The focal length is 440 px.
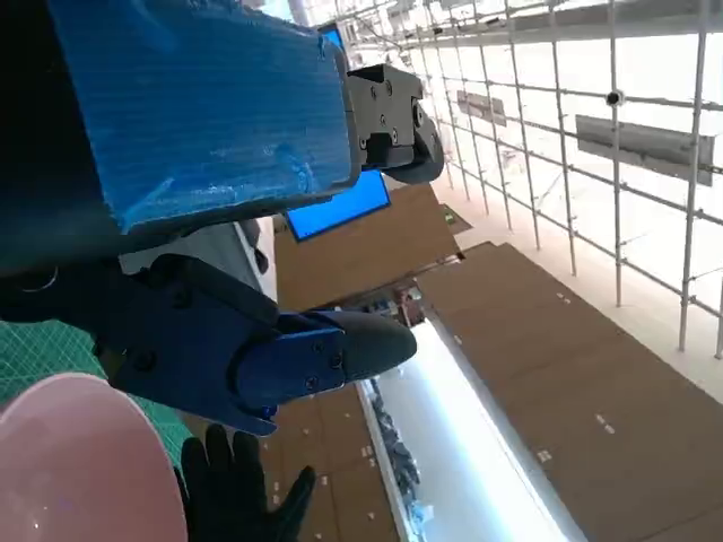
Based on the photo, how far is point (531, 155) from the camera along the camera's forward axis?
3.768 meters

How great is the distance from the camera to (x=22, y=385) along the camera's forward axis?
1.190 ft

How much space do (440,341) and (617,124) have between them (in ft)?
6.273

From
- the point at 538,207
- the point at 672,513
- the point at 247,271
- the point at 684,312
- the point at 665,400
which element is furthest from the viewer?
the point at 538,207

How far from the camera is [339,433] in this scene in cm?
257.0

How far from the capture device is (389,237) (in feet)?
13.625

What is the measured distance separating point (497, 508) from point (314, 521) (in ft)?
3.001

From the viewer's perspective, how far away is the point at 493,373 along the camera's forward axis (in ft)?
8.747

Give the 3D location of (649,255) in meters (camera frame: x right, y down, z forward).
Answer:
(1.939, -0.121, 2.948)

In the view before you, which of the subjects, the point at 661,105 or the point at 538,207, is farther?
the point at 538,207

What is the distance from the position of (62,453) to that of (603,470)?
2190mm

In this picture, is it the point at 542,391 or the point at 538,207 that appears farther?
the point at 538,207

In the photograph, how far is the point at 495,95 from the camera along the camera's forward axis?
158.71 inches

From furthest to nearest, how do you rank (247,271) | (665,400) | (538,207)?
(538,207) → (665,400) → (247,271)

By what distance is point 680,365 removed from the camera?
2594mm

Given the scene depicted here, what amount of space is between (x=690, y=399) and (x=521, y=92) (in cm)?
261.2

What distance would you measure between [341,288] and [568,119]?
2.287 meters

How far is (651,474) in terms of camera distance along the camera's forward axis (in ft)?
6.054

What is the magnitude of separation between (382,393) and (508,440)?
3.485 ft

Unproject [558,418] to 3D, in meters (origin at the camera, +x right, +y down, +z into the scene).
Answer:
(1.008, 0.735, 2.236)

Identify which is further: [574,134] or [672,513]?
[574,134]

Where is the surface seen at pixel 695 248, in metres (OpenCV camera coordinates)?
(2.001, -0.148, 2.618)

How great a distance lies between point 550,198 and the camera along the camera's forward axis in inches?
149.43
